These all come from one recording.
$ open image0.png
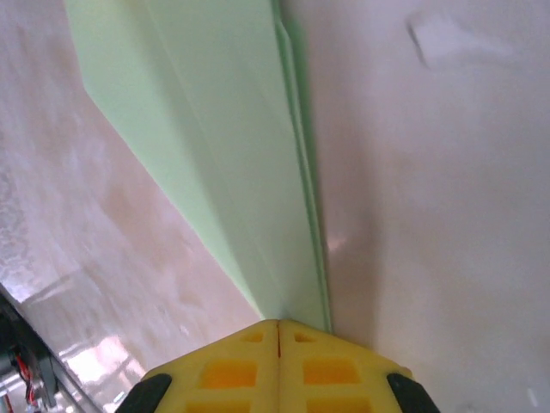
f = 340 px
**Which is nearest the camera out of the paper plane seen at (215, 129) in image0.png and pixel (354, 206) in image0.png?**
pixel (354, 206) in image0.png

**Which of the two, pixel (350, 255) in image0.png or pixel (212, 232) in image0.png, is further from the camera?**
pixel (212, 232) in image0.png

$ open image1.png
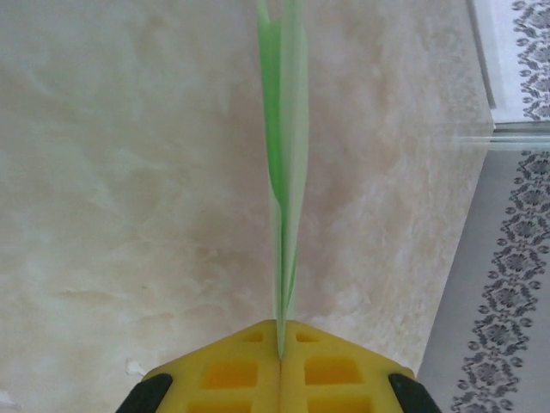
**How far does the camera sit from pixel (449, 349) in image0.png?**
approximately 64 millimetres

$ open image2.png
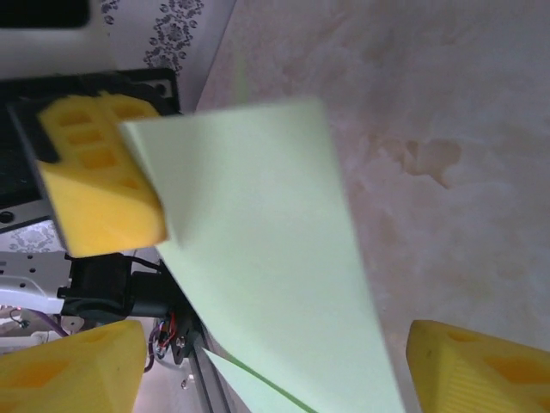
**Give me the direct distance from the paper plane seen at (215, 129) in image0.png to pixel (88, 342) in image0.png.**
approximately 200 millimetres

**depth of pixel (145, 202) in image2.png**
approximately 100 millimetres

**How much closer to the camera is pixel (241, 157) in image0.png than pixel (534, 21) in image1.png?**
362 millimetres

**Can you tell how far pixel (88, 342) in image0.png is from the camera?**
approximately 220 millimetres

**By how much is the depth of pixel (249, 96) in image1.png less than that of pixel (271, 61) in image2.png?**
220 millimetres

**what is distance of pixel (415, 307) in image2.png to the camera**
approximately 194 millimetres

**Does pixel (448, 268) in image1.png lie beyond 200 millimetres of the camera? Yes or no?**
yes

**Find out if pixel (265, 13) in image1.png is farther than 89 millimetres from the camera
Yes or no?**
yes

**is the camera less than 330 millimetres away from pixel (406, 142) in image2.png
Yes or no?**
yes

